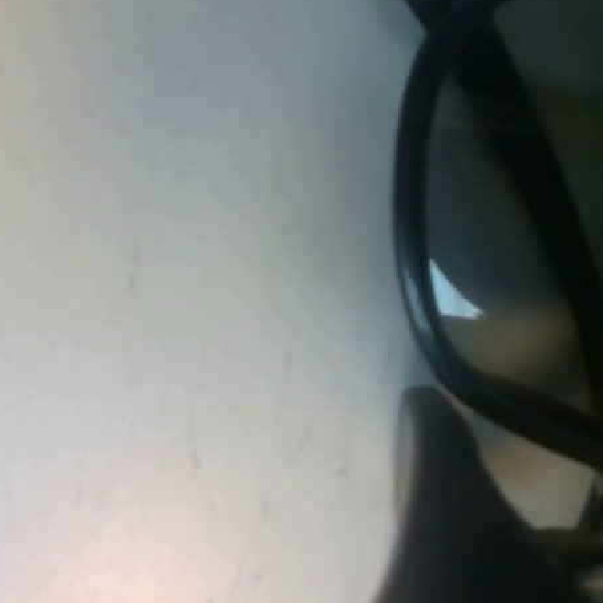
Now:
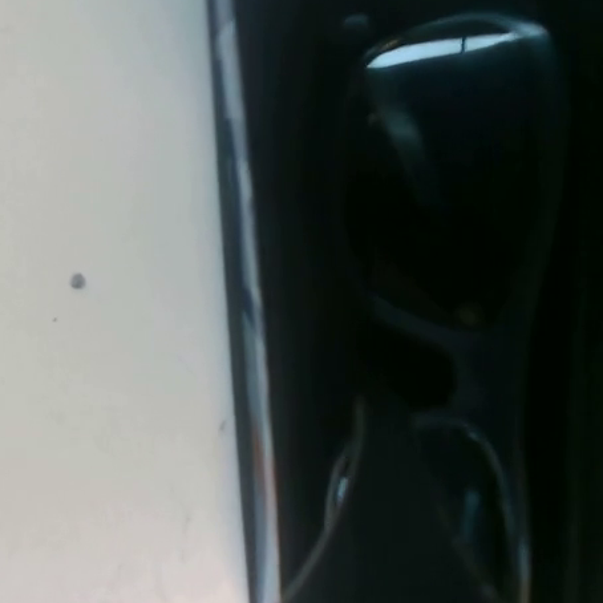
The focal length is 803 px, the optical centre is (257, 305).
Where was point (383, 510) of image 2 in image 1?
on the gripper
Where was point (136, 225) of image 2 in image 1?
out of view
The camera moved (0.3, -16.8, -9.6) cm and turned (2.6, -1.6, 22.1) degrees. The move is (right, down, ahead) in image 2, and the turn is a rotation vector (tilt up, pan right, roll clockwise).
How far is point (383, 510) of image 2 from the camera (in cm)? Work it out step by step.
In image 1: it moves with the camera, so can't triangulate
Estimated depth: about 8.3 cm
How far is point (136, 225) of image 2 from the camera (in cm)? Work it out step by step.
In image 1: out of view, so can't triangulate
Estimated depth: about 17.1 cm
